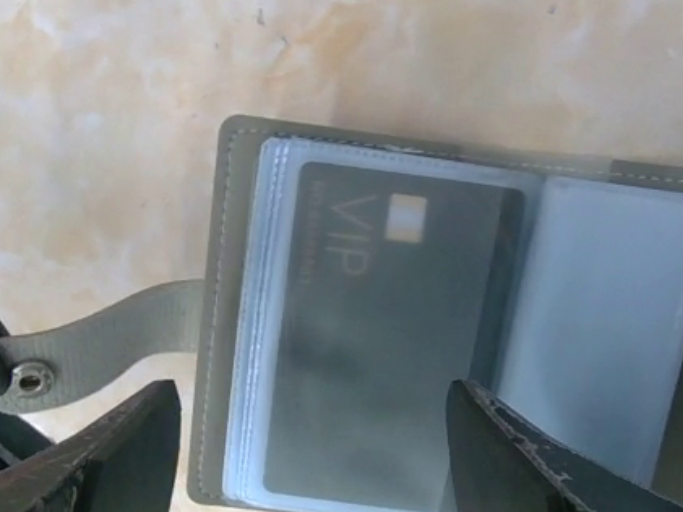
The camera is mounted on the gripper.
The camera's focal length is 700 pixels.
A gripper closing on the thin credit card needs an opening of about 2.0 inches.
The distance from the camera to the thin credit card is 6.2 inches.
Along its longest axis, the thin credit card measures 3.1 inches.
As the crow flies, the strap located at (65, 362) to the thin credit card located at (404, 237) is 3.2 inches.
